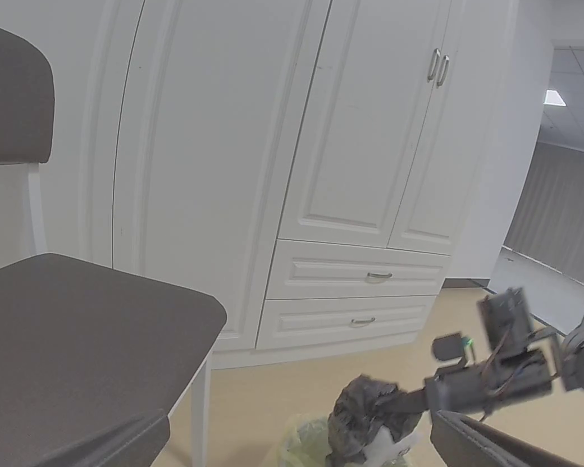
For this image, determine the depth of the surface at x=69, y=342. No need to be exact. 246 mm
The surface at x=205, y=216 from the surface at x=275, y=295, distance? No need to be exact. 309 mm
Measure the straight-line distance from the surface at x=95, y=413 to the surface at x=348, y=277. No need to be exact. 816 mm
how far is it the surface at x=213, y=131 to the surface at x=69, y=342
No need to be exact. 508 mm
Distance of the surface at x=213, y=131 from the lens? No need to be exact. 625 mm
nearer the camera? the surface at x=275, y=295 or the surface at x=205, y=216 the surface at x=205, y=216
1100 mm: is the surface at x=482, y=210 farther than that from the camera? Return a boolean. true
